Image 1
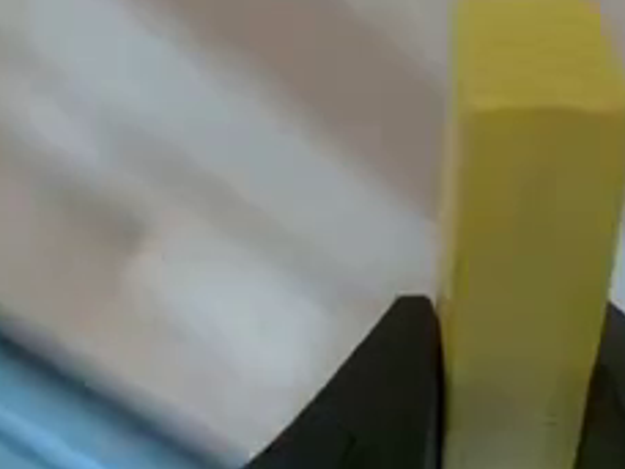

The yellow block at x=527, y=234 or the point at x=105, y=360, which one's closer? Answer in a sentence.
Of the two, the point at x=105, y=360 and the yellow block at x=527, y=234, the one nearest the camera is the yellow block at x=527, y=234.
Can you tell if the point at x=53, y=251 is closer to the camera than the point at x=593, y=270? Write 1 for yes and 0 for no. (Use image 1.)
0
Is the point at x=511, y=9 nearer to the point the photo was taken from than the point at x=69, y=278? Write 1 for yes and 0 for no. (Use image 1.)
1
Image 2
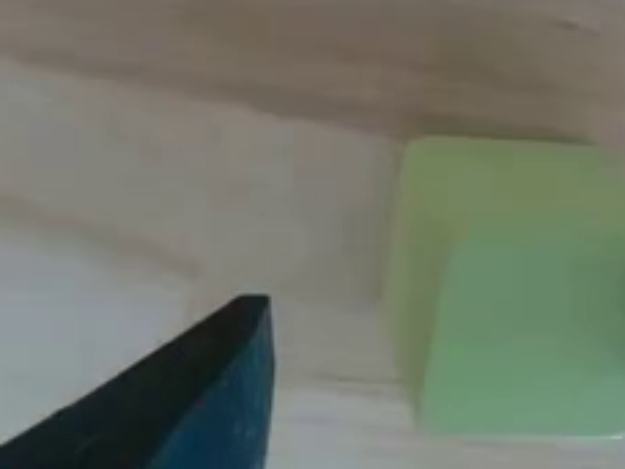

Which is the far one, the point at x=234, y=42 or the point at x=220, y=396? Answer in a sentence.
Ranking the point at x=234, y=42 and the point at x=220, y=396 by depth, the farther comes out as the point at x=234, y=42.
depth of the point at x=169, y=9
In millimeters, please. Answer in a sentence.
The distance from the camera to the point at x=169, y=9 comes out to 111 mm.
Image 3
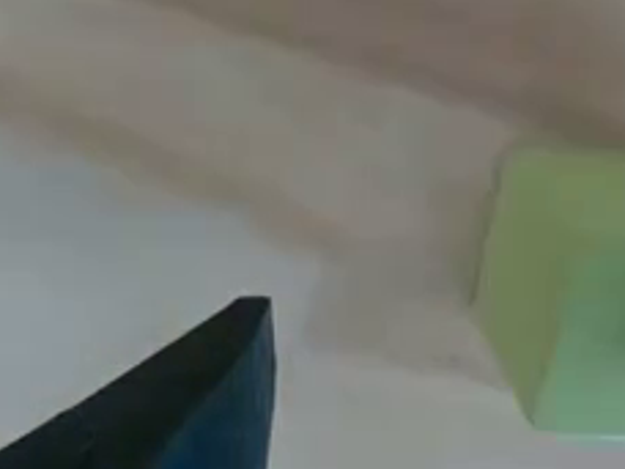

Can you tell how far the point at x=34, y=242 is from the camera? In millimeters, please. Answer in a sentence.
The z-distance from the camera to the point at x=34, y=242 is 125 mm.
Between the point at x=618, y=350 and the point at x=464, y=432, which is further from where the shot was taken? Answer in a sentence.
Comparing the point at x=618, y=350 and the point at x=464, y=432, the more distant object is the point at x=464, y=432.
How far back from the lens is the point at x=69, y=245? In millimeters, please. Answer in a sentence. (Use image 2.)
The image puts the point at x=69, y=245 at a depth of 125 mm.
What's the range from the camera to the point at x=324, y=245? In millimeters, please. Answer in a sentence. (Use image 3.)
The estimated depth of the point at x=324, y=245 from the camera is 130 mm.
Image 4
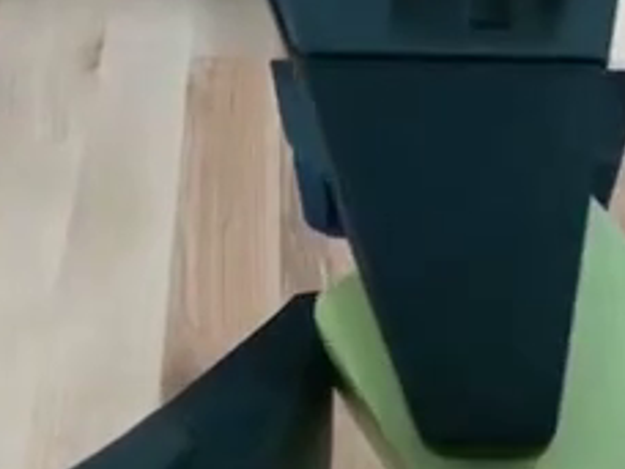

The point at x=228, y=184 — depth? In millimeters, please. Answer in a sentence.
The point at x=228, y=184 appears at a camera distance of 390 mm.
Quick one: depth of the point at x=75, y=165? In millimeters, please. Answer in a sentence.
The distance between the lens and the point at x=75, y=165 is 399 mm.
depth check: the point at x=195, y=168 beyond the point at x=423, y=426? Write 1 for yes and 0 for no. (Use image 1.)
1
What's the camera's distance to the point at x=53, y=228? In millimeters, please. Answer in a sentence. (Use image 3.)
Seen from the camera, the point at x=53, y=228 lies at a depth of 125 mm.
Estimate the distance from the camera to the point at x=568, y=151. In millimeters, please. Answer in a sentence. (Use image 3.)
Looking through the camera, the point at x=568, y=151 is about 126 mm away.
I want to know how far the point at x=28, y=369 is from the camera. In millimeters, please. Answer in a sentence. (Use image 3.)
The point at x=28, y=369 lies at roughly 134 mm from the camera.
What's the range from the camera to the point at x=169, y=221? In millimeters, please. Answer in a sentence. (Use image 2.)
The camera sees the point at x=169, y=221 at a depth of 125 mm.
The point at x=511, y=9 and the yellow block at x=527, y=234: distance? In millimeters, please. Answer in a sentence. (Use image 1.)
Going straight from the point at x=511, y=9 to the yellow block at x=527, y=234 covers 25 mm.
